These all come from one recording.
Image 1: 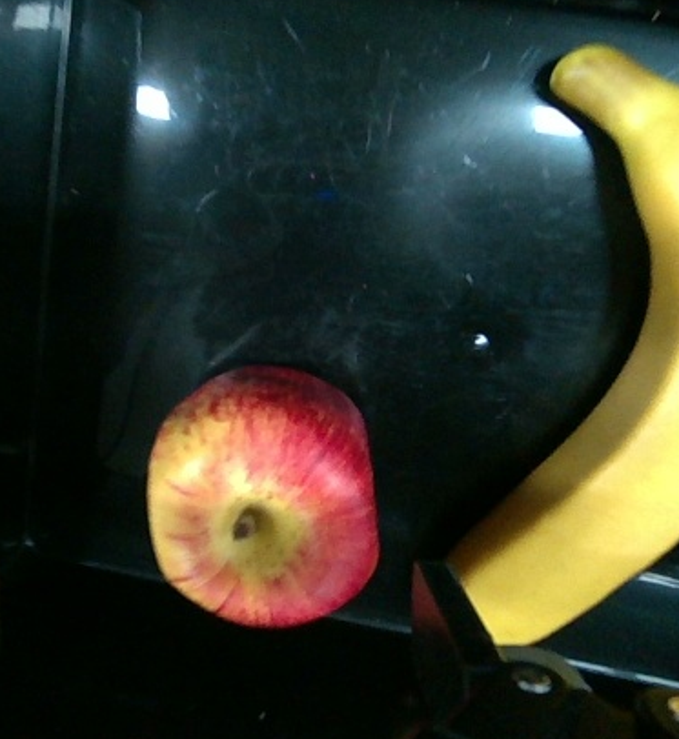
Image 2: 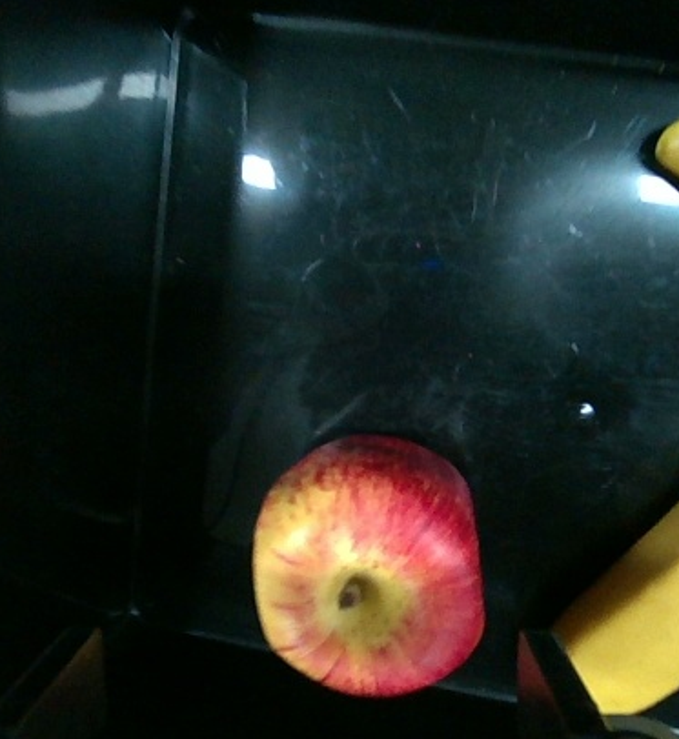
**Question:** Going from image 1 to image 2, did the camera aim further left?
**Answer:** Yes

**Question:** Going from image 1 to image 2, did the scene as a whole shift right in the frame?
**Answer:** Yes

